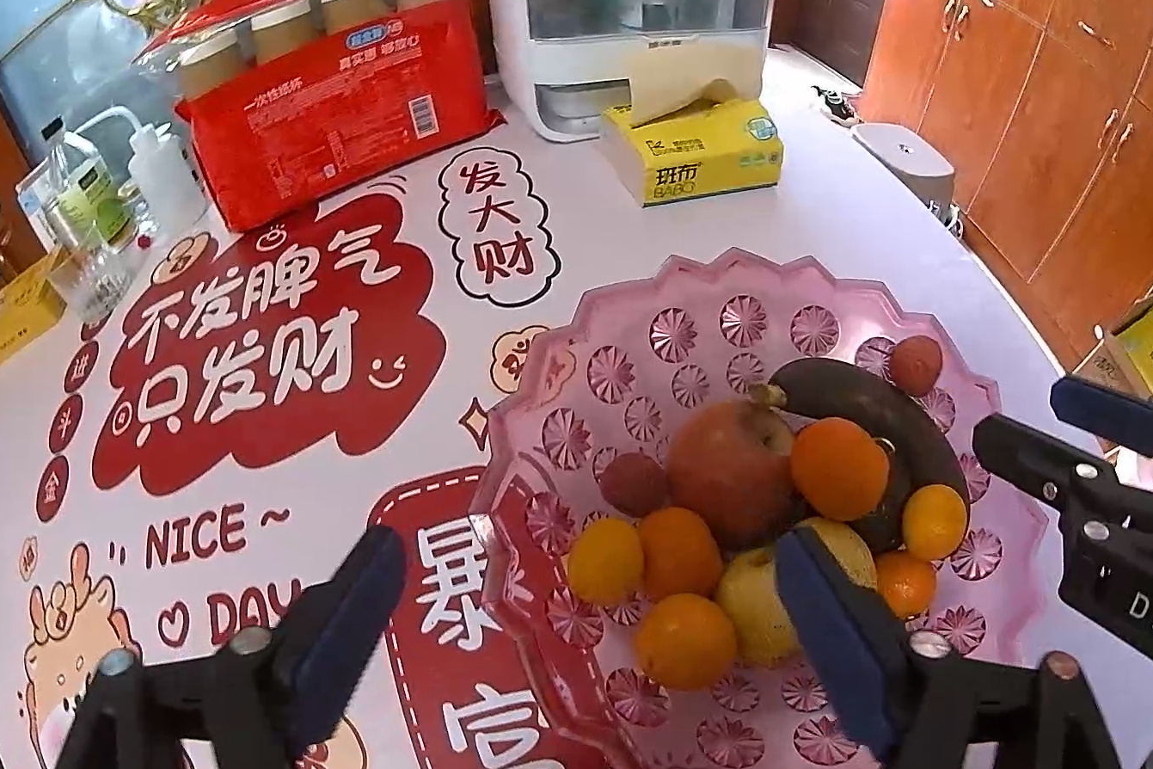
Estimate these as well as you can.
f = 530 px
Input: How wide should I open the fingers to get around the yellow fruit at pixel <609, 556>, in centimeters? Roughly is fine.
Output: ~3 cm
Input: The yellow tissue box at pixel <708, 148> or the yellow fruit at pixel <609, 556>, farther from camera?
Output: the yellow tissue box
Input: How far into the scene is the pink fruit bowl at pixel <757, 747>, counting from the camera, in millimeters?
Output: ~165 mm
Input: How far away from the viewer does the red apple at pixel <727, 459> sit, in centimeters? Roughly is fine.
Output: ~22 cm
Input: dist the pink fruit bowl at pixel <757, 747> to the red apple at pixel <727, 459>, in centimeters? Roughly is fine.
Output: ~12 cm
